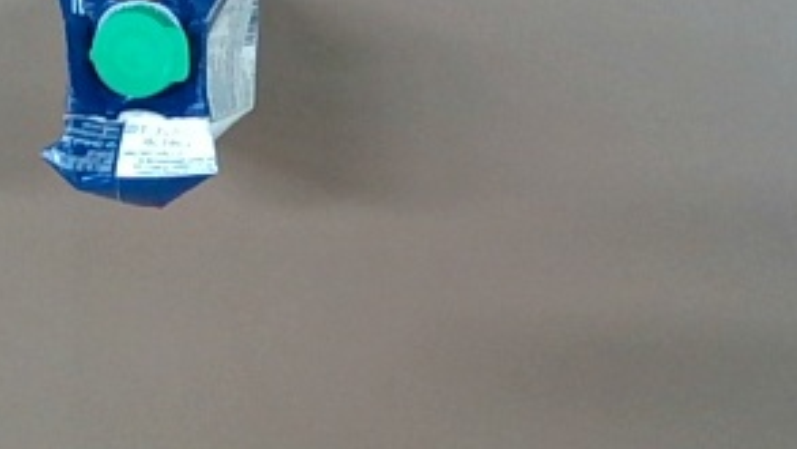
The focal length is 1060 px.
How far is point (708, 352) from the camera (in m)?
0.597
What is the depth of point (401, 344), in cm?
59.3
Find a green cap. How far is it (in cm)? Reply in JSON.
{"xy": [142, 53], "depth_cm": 36.5}
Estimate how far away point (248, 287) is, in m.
0.586
